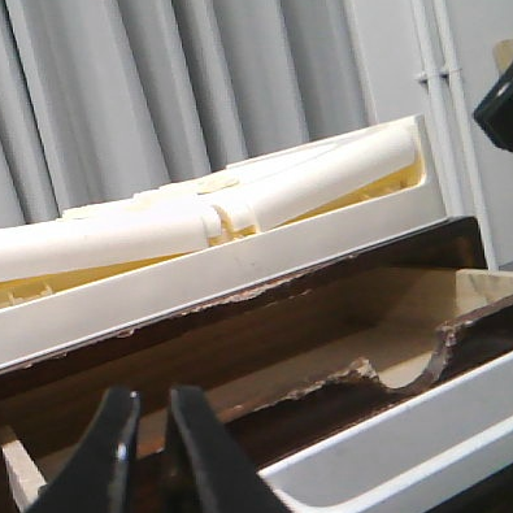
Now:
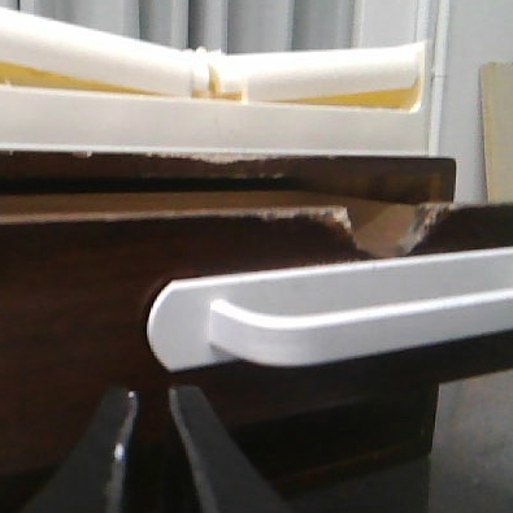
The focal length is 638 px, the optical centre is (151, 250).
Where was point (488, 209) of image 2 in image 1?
[504, 310]
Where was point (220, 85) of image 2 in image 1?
[231, 224]
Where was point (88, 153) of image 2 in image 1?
[131, 330]
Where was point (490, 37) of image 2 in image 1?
[495, 18]
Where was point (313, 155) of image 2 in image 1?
[335, 259]
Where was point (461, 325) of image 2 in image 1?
[501, 453]
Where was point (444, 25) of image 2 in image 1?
[445, 22]
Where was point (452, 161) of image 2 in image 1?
[474, 220]
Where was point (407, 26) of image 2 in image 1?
[407, 35]
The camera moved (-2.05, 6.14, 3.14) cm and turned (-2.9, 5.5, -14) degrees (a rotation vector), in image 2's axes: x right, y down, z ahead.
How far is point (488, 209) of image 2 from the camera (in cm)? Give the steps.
Match in image 1: (504, 310)
Lens distortion: small
Without the rotation = (504, 310) rotated by (2.9, -5.5, 14) degrees = (407, 348)
Parallax in y = 348 − 209 = 139 px
Pixels from centre = 348 − 250 = 98 px
Depth = (focal length × move down − pixels from centre × move ahead) ÷ parallax = (638 × 6.14 − 98 × 3.14) ÷ 139 = (3917.32 − 307.72) ÷ 139 = 3609.6 ÷ 139 = 26.0 cm
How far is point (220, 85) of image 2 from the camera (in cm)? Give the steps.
Match in image 1: (231, 224)
Lens distortion: small
Without the rotation = (231, 224) rotated by (2.9, -5.5, 14) degrees = (178, 205)
Parallax in y = 205 − 85 = 120 px
Pixels from centre = 205 − 250 = -45 px
Depth = (focal length × move down − pixels from centre × move ahead) ÷ parallax = (638 × 6.14 − (-45) × 3.14) ÷ 120 = (3917.32 − (-141.3)) ÷ 120 = 4058.62 ÷ 120 = 33.8 cm
